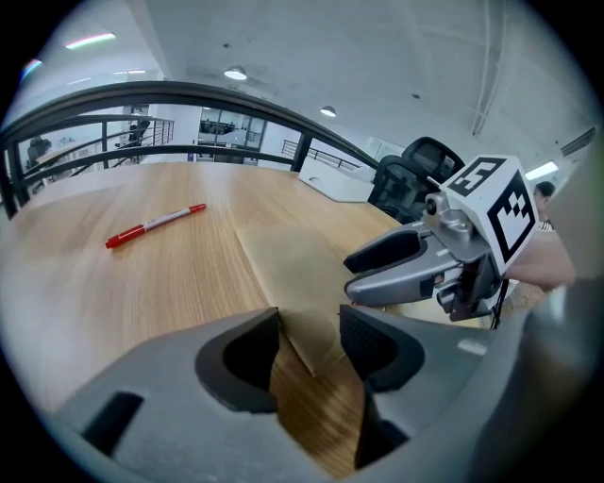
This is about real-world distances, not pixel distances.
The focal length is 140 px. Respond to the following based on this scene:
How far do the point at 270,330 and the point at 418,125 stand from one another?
5.374 m

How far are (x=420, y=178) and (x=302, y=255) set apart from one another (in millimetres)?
732

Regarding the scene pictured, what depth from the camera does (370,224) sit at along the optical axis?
37.2cm

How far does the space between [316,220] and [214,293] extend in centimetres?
21.8

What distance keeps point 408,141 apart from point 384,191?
15.123 feet

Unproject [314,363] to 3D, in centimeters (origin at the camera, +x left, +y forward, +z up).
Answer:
(-0.5, 8.2, -9.0)

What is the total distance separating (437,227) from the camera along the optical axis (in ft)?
0.376

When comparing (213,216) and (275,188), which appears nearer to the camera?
(213,216)

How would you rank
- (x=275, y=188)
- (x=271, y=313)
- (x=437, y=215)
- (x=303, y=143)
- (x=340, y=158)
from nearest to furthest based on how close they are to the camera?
(x=271, y=313)
(x=437, y=215)
(x=275, y=188)
(x=303, y=143)
(x=340, y=158)

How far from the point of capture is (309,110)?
450.7cm

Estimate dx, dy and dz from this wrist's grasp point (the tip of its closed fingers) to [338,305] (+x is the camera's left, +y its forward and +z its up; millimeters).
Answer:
(-23, 22, -13)

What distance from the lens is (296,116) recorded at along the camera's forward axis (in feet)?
1.781

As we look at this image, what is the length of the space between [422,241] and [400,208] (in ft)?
2.337

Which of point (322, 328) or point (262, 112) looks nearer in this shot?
point (322, 328)

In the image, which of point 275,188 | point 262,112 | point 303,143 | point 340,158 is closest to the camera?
point 275,188

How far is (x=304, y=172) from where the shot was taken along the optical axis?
0.493 m

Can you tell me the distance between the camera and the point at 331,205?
0.395 m

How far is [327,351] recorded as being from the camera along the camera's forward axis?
0.301 feet

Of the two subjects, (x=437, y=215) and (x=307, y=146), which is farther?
(x=307, y=146)

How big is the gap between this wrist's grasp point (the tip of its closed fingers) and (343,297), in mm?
45

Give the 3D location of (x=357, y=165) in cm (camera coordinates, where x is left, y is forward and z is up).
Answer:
(-191.1, 494.3, 278.9)

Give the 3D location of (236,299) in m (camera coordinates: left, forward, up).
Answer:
(0.059, 0.106, -0.051)

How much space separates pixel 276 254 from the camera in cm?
16.5

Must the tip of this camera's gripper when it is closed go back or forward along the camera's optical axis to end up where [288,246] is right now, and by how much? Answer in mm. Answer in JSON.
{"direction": "forward", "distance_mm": 72}

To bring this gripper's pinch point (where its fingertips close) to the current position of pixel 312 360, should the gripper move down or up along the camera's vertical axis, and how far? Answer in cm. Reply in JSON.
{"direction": "down", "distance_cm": 3.5}

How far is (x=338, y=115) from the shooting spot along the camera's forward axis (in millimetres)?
4201

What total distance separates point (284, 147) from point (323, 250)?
7.364 m
